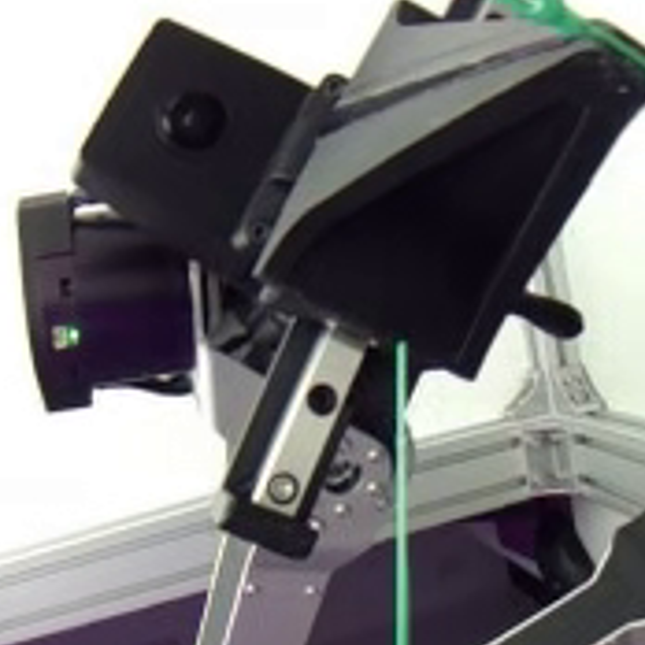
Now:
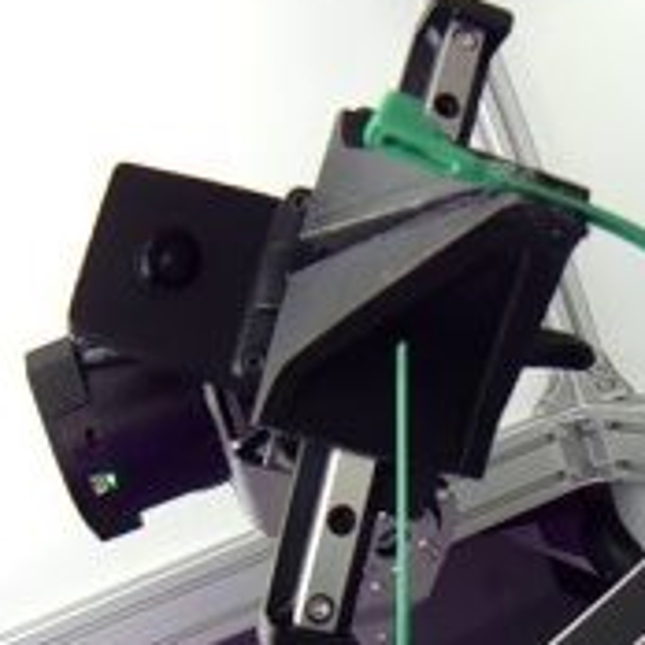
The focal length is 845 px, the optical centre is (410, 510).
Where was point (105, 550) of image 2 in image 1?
[55, 498]
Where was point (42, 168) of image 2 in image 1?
[42, 105]
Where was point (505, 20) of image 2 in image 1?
moved
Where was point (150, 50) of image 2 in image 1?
out of view
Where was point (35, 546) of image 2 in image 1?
out of view
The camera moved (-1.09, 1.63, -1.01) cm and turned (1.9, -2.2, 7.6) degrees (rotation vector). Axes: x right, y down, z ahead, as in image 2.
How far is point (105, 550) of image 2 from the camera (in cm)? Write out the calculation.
Match in image 1: (55, 498)
Lens distortion: too large to triangulate
Depth ≈ 74.8 cm
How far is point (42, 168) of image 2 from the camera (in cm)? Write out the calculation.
Match in image 1: (42, 105)
Lens distortion: too large to triangulate
Depth ≈ 67.8 cm
